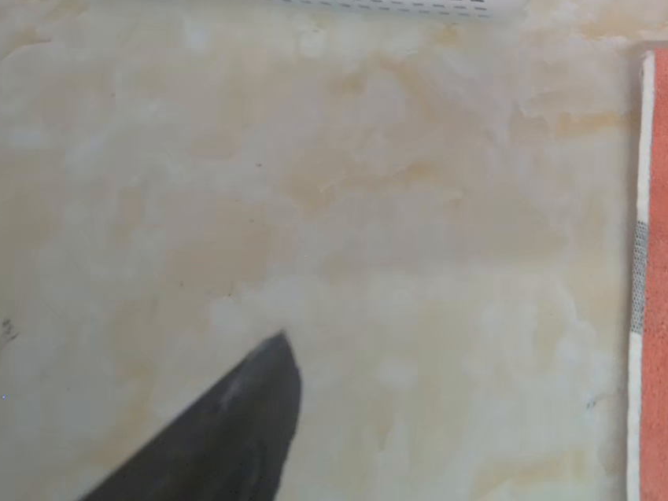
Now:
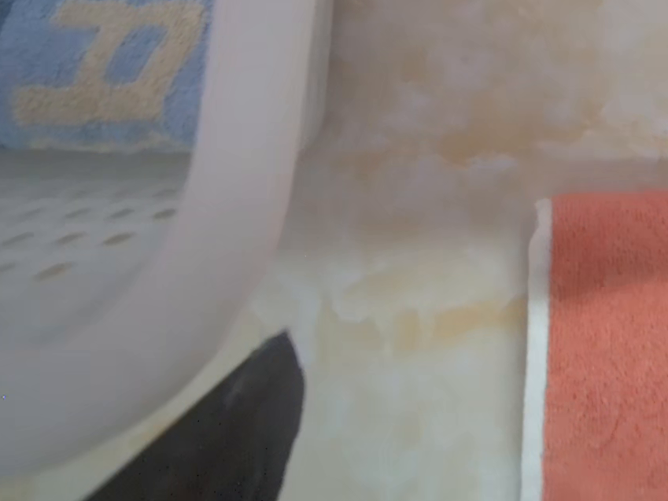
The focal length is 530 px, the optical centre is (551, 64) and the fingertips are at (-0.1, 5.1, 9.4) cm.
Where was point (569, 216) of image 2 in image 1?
[665, 57]
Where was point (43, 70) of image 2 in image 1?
out of view
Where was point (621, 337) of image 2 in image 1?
out of view
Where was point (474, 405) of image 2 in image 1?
[603, 168]
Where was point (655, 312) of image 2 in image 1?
out of view
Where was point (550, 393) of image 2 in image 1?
[653, 147]
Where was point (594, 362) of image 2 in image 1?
out of view
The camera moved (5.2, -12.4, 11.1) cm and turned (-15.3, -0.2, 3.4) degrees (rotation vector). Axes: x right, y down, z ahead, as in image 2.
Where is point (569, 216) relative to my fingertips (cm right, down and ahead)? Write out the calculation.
Match in image 1: (665, 57)
Lens distortion: small
Without the rotation = (665, 57) rotated by (15.3, 0.2, -3.4) degrees = (667, -96)
Shift in y = -96 − 216 = -312 px
Pixels from centre = -96 − 64 = -160 px
Depth = (focal length × move down − pixels from centre × move ahead) / shift = (530 × (-12.4) − (-160) × 11.1) / (-312) = (-6572 − (-1776)) / (-312) = -4796 / (-312) = 15.4 cm
Right of the camera ≈ 0.5 cm
Down from the camera ≈ 4.1 cm
From the fingertips = (right, down, depth) − fingertips = (0.5, 4.1, 15.4) − (-0.1, 5.1, 9.4) = (0.6, -1.0, 6.0) cm
Is that point where the fingertips would close? no
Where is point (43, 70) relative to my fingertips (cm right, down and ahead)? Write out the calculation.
Match in image 1: out of view, so can't triangulate
Estimated depth ≈ 13.3 cm
Right of the camera = (x − centre x) × depth / focal length = (43 − 551) × 13.3 / 530 = -12.7 cm
Down from the camera = (y − centre y) × depth / focal length = (70 − 64) × 13.3 / 530 = 0.2 cm
From the fingertips = (right, down, depth) − fingertips = (-12.7, 0.2, 13.3) − (-0.1, 5.1, 9.4) = (-12.6, -4.9, 3.9) cm
Is that point where the fingertips would close? no
